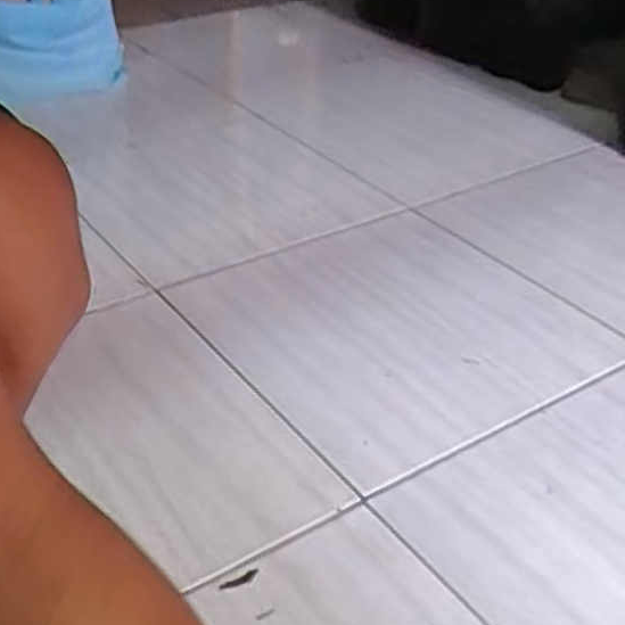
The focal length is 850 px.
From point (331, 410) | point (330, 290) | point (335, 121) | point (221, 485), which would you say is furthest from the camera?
point (335, 121)

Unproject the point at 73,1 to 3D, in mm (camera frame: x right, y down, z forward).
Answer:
(-374, -487, 1323)

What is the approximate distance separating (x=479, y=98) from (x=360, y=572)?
99.4 centimetres

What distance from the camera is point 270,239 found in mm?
1096

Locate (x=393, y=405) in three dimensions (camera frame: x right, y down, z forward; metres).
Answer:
(0.081, 0.094, 0.861)

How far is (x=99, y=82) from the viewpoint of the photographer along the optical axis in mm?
1326

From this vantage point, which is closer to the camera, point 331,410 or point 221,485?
point 221,485

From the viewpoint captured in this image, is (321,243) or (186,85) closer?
(321,243)

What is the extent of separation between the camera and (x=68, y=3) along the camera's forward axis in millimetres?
1324

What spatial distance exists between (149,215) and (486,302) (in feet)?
1.433

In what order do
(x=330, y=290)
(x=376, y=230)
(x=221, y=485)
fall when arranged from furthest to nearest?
1. (x=376, y=230)
2. (x=330, y=290)
3. (x=221, y=485)

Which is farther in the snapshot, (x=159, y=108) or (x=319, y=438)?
(x=159, y=108)

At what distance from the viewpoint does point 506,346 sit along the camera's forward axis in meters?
0.945

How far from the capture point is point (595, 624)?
2.129 feet

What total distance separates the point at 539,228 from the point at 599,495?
468mm

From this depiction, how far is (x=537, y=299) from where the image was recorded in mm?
1021

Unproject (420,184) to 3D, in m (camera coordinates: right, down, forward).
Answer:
(0.162, -0.191, 1.284)

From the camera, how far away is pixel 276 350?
916mm

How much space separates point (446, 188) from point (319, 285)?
340mm

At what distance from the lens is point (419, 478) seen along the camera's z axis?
774 millimetres

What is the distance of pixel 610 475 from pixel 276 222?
538mm

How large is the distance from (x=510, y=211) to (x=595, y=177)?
0.158 metres

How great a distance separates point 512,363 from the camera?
0.916 metres
